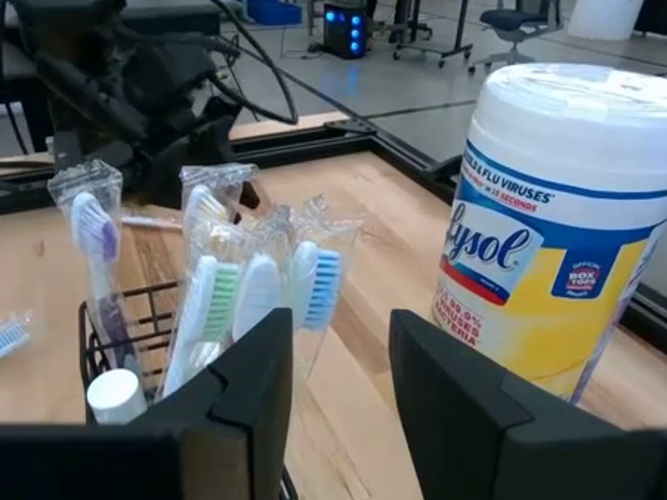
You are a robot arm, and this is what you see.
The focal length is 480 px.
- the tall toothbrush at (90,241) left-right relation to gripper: left
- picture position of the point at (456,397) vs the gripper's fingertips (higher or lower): lower
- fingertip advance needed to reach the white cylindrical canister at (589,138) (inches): 4
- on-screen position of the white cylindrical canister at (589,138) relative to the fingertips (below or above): above
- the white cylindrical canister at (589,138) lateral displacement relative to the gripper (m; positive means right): +0.12
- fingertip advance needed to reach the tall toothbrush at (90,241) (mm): 100
